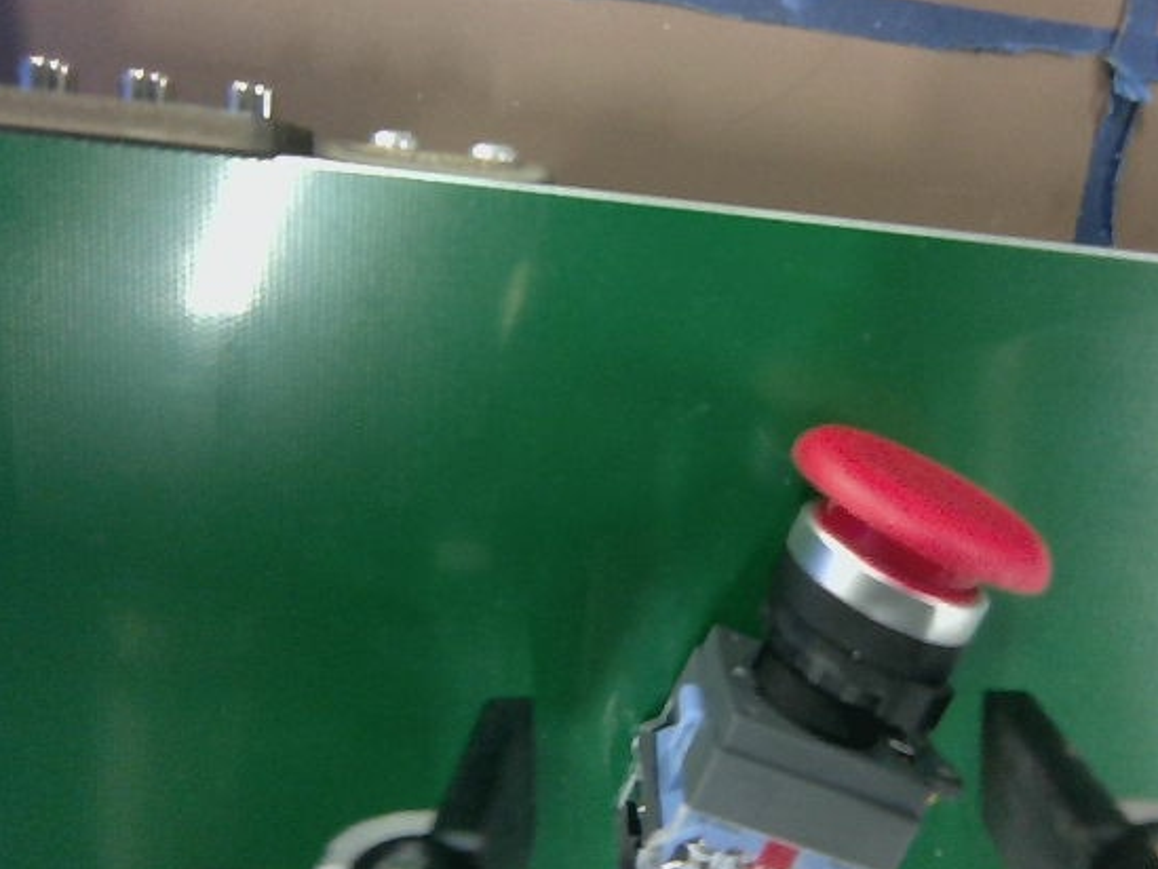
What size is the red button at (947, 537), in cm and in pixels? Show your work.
Physical span ≈ 4.5 cm
Endpoints: (796, 462), (1045, 587)
Span in the image = sqrt((1045 - 796)^2 + (587 - 462)^2) = 279 px
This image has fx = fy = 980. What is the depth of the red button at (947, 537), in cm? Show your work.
Depth = focal length * physical span / span in the image = 980 * 4.5 / 279 = 15.8 cm
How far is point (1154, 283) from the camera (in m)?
0.164
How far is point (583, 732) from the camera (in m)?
0.176
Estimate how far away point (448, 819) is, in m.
0.117
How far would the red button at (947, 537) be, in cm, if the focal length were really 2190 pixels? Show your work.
Depth = focal length * physical span / span in the image = 2190 * 4.5 / 279 = 35.3 cm
